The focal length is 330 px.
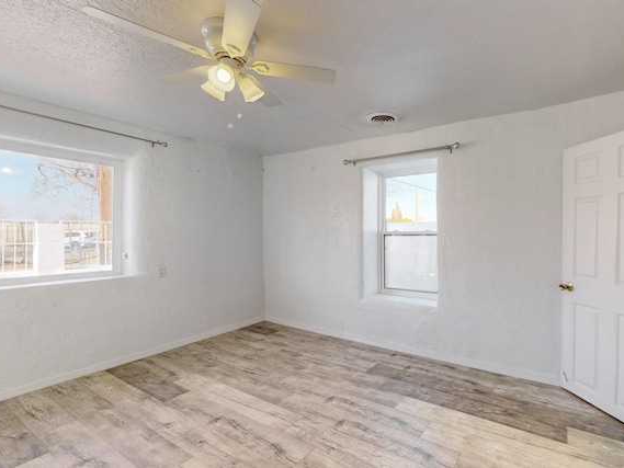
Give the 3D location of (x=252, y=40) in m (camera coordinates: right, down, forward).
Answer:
(-0.31, -1.01, 1.76)

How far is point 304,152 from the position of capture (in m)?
4.28

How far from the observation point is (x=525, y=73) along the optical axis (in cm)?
216

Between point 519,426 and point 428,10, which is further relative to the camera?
point 519,426

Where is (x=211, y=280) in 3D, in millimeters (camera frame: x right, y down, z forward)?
(-1212, 554, 4076)

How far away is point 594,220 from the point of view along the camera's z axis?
2.36 metres

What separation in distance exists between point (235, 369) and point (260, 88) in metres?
2.46

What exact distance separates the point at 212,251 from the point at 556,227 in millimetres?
3511

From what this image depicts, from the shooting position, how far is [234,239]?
4.33m

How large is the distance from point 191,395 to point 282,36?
2595 millimetres

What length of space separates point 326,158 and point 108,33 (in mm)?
2605

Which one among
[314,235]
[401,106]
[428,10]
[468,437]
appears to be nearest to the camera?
[428,10]

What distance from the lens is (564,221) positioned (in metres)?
2.63

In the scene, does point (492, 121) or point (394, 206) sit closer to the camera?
point (492, 121)

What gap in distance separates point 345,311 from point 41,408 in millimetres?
2820

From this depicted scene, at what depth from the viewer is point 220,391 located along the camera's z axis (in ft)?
8.87

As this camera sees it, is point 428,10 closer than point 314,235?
Yes

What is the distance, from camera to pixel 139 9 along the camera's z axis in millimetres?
1606

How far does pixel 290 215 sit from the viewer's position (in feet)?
14.6

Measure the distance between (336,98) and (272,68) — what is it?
38.9 inches

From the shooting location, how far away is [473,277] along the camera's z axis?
310cm

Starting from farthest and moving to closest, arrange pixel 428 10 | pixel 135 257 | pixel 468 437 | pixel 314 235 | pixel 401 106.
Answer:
1. pixel 314 235
2. pixel 135 257
3. pixel 401 106
4. pixel 468 437
5. pixel 428 10

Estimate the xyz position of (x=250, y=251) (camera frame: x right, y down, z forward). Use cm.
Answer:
(-83, 24, 456)
